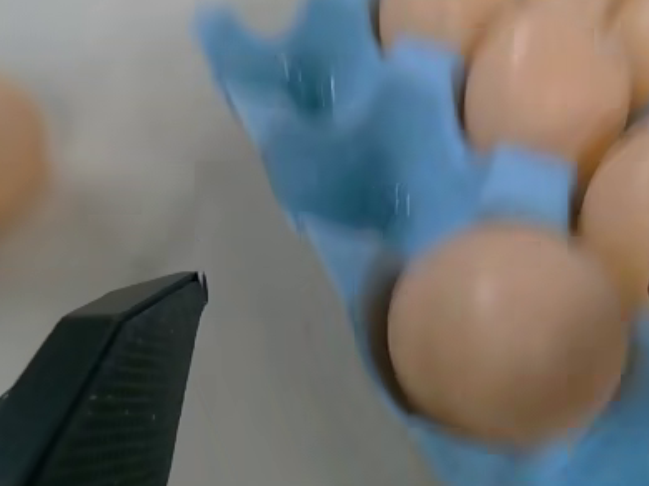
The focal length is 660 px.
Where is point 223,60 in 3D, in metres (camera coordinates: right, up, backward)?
(-0.025, 0.046, -0.170)

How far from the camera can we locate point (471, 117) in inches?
6.10

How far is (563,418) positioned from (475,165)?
66 millimetres

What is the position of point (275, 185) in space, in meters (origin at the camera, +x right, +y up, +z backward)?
(-0.011, 0.013, -0.150)

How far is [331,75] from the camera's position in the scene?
178 millimetres

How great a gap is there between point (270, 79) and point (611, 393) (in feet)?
0.37

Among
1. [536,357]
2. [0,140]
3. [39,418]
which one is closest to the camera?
[39,418]

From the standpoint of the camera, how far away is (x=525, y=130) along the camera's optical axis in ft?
0.48

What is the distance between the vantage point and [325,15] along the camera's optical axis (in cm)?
18.1

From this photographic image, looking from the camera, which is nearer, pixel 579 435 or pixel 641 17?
pixel 579 435

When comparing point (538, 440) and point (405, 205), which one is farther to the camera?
point (405, 205)

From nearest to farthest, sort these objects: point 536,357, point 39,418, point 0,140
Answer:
point 39,418
point 536,357
point 0,140

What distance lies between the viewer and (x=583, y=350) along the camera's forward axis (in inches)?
3.96

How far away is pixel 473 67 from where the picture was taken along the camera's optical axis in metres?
0.16

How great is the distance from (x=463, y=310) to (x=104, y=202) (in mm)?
101

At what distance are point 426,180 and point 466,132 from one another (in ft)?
0.05

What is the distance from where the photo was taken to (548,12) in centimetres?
15.7

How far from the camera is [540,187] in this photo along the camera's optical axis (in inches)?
5.49

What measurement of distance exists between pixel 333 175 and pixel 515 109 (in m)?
0.04

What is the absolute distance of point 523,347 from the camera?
0.10 meters

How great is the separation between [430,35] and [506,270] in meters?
0.09

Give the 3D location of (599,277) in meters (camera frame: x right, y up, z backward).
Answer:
(0.047, -0.006, -0.107)

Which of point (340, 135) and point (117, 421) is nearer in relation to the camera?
point (117, 421)
